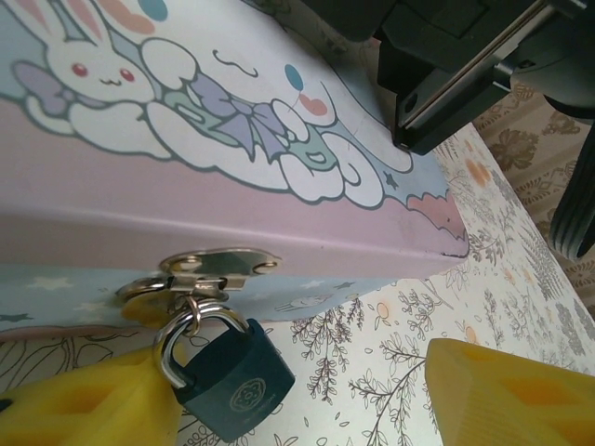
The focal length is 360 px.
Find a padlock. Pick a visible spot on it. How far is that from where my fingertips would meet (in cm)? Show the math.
Where the fingertips would meet: pixel (307, 356), depth ≈ 9.4 cm
Padlock: pixel (234, 383), depth ≈ 8.2 cm
Ahead = object depth − fingertip depth = 8.2 − 9.4 = -1.2 cm
Right of the fingertips ≈ -1.7 cm
Down from the fingertips ≈ 0.2 cm
Straight-line distance = √(ahead² + right² + down²) = √((-1.2)² + (-1.7)² + 0.2²) = 2.1 cm
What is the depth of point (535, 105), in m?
0.54
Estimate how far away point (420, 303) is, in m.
0.22
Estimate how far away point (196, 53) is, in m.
0.06
